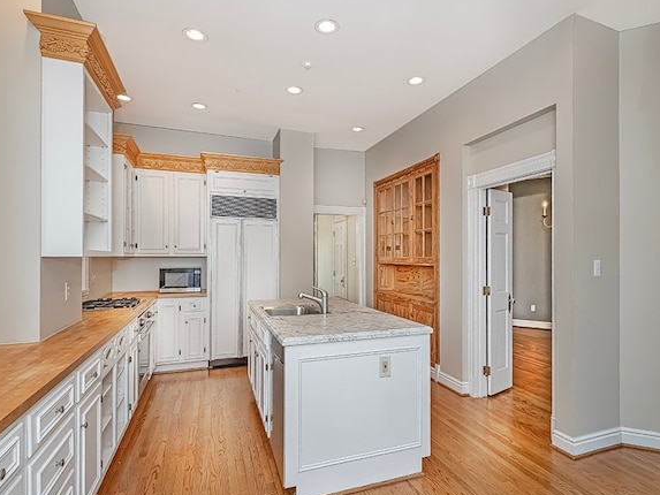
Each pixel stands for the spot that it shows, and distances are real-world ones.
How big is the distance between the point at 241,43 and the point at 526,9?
2061mm

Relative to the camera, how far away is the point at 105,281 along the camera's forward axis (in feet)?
14.7

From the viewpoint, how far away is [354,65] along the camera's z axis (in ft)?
10.7

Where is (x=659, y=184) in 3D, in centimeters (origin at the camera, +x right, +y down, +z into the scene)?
(234, -45, 261)

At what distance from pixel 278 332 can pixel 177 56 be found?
2.50 metres

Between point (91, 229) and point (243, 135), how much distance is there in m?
2.98

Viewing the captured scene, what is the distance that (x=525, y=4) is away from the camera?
8.02ft

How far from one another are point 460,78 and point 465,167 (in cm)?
82

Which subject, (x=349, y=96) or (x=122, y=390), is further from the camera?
(x=349, y=96)

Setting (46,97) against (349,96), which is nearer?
(46,97)

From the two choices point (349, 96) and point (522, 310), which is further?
point (522, 310)

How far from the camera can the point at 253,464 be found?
97.5 inches

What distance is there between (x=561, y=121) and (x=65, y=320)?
3590mm

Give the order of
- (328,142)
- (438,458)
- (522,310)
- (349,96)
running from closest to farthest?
(438,458) < (349,96) < (328,142) < (522,310)

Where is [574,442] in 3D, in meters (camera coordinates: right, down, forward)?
(1.65, 1.32, 2.47)

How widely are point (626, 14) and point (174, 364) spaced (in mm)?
5279

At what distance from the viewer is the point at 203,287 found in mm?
5087

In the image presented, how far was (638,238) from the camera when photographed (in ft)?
8.73

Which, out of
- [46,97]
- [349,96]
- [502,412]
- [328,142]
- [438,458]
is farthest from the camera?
[328,142]

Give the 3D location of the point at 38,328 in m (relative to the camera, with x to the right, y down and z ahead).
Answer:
(-1.56, 0.44, 2.04)

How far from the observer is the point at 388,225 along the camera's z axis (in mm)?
5252

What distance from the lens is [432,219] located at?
4.16 metres

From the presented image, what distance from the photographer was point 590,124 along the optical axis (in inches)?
102
